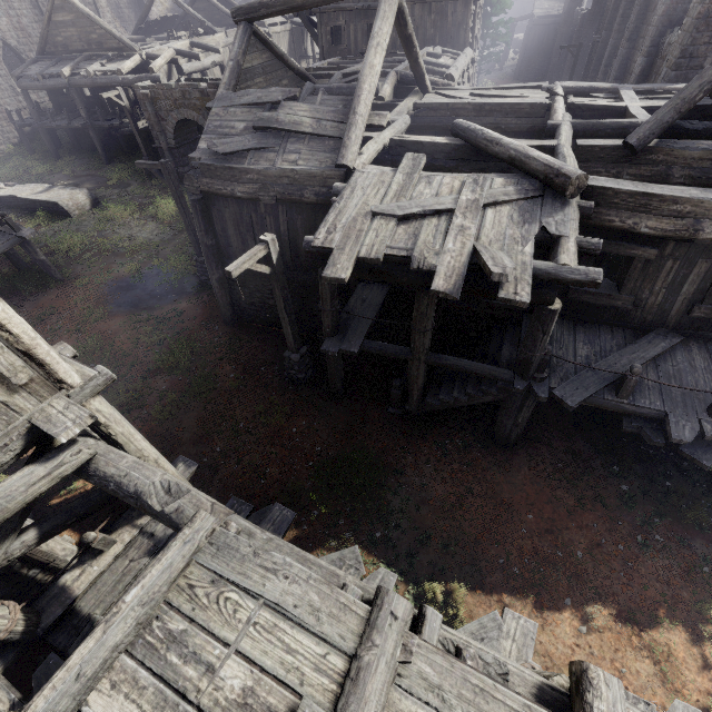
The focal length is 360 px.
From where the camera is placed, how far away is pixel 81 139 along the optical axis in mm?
27578

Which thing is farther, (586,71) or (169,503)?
(586,71)

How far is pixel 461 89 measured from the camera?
44.8 feet

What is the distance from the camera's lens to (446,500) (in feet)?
27.9

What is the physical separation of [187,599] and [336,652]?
155 cm

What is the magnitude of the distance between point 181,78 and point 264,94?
637 inches

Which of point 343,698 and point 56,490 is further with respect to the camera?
point 56,490

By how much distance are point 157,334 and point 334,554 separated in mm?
10334

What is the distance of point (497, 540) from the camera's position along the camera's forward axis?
25.6ft

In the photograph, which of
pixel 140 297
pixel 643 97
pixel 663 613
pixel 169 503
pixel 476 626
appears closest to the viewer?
pixel 169 503

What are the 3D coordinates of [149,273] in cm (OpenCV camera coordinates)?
(-931, -374, 1606)

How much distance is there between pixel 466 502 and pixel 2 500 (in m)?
8.17

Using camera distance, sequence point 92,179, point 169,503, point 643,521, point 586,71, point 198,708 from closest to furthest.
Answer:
point 198,708 < point 169,503 < point 643,521 < point 92,179 < point 586,71

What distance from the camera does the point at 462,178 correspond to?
752 cm

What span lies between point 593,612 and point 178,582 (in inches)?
296

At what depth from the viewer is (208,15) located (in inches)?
1245

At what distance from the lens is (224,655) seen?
126 inches

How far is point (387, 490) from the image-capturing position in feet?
27.8

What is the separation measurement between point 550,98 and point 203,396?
15215mm

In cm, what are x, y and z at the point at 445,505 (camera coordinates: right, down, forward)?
(210, 351, 834)

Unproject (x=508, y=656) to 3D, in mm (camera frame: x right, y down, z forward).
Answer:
(2221, 4369, 5168)

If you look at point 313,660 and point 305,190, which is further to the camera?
point 305,190

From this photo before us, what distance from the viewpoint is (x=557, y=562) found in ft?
24.3
